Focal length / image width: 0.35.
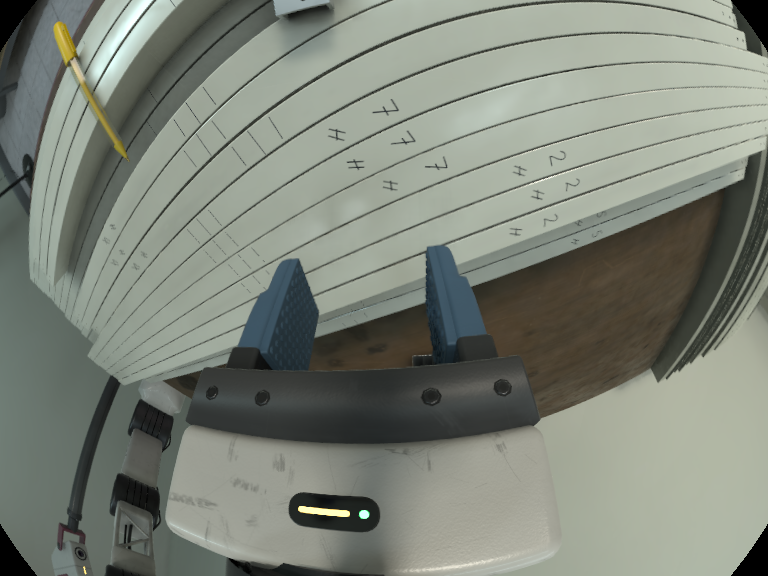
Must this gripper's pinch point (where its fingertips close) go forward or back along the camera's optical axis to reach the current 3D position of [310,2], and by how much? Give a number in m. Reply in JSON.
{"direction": "back", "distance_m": 0.067}

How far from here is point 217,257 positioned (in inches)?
6.71

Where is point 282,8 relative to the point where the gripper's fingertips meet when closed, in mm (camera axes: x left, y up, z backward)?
(35, 115, 66)

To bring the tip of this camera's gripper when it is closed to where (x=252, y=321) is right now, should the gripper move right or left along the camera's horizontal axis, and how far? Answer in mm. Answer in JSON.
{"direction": "left", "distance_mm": 40}

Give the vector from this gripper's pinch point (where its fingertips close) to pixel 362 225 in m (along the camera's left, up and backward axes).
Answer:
(0.004, 0.034, -0.026)

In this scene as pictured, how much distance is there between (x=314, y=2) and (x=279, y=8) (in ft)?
0.051

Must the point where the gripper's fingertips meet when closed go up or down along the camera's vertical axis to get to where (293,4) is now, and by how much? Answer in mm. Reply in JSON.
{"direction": "up", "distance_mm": 116}

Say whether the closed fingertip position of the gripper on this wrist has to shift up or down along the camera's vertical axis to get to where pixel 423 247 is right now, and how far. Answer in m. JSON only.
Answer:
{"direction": "up", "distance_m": 0.023}

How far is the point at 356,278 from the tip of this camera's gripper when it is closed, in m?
0.058

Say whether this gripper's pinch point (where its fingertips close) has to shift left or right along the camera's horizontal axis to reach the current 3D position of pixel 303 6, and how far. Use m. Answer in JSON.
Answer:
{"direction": "left", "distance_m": 0.025}

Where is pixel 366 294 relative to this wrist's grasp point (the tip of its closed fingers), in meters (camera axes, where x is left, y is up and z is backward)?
(0.004, -0.007, -0.065)

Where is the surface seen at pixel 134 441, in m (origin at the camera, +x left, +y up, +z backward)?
(0.749, -0.461, -0.472)

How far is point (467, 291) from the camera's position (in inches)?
3.65

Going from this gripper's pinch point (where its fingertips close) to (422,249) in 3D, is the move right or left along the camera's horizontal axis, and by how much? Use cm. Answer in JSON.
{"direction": "right", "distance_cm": 3.3}

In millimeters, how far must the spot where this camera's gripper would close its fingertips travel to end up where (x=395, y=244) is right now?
46

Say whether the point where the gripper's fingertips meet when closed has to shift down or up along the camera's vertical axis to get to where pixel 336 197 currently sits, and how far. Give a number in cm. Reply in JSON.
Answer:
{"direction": "up", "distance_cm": 4.8}

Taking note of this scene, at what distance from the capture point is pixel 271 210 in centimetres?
14.8

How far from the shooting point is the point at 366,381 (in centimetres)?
6.5
